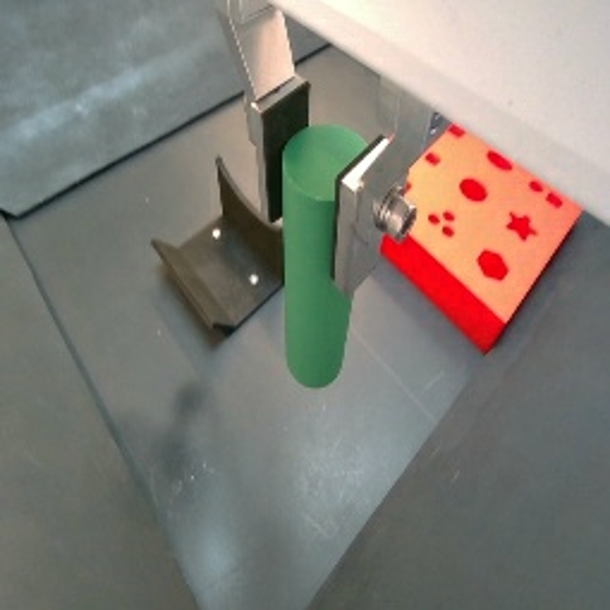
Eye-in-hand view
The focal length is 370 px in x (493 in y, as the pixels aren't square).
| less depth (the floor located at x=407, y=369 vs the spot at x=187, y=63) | the floor located at x=407, y=369 |
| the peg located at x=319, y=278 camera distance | 14.6 centimetres |
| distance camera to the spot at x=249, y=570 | 31.8 centimetres |
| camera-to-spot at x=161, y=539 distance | 31.1 centimetres |
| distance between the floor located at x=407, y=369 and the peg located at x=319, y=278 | 29.4 centimetres |
